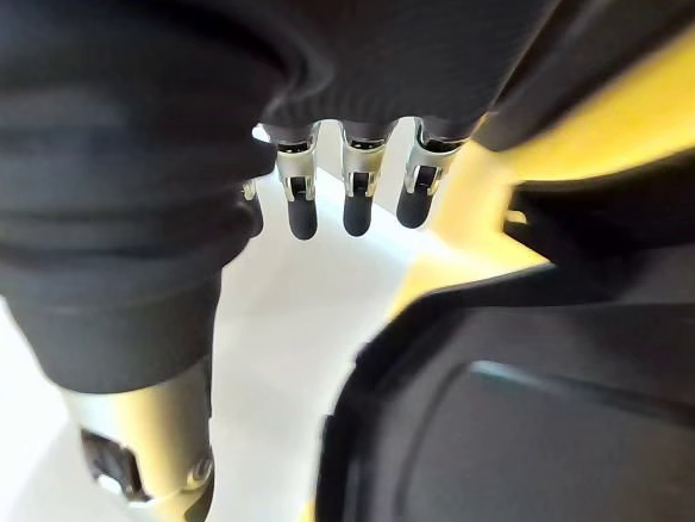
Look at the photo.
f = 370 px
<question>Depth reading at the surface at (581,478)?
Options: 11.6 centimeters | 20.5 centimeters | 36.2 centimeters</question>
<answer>11.6 centimeters</answer>
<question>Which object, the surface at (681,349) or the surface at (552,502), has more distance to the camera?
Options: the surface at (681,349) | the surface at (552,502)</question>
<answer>the surface at (552,502)</answer>
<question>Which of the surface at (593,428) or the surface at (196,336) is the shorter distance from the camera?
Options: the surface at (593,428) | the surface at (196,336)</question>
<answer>the surface at (196,336)</answer>
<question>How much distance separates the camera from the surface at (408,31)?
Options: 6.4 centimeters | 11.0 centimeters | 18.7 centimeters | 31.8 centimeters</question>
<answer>6.4 centimeters</answer>
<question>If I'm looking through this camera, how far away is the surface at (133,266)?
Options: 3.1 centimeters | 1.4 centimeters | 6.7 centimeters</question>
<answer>6.7 centimeters</answer>
